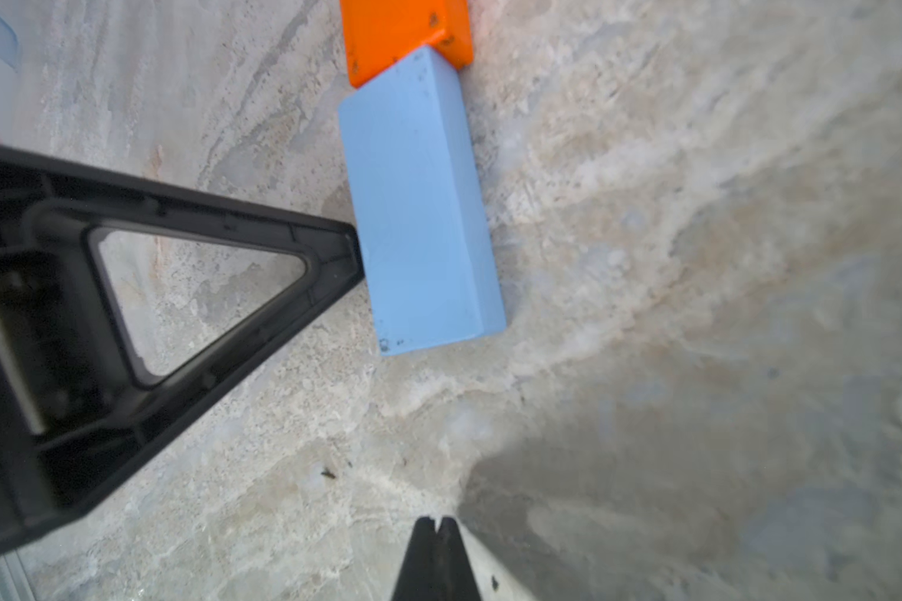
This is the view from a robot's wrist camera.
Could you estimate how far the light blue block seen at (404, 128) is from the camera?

8.9 centimetres

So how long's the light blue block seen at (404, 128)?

6.0 centimetres

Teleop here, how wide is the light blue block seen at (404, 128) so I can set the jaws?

3.1 centimetres

